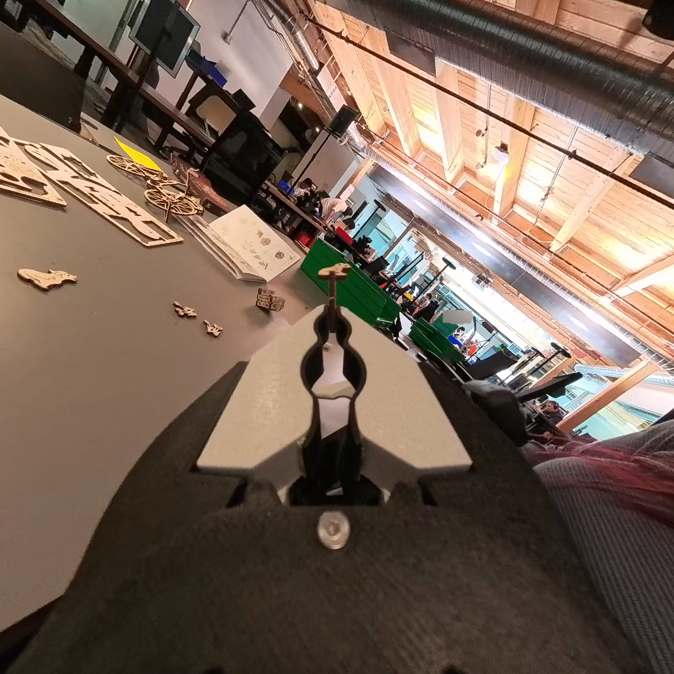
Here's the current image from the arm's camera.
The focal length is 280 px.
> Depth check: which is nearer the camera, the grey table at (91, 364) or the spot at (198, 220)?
The grey table at (91, 364), it seems.
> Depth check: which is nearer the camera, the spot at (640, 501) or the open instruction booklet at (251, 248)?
The spot at (640, 501), it seems.
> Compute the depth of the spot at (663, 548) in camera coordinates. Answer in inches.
It's roughly 7 inches from the lens.
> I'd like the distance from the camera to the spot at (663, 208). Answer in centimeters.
That's 315 centimeters.
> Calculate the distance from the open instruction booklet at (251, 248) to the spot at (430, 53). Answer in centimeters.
roughly 353 centimeters
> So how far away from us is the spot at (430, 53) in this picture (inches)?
That's 107 inches.
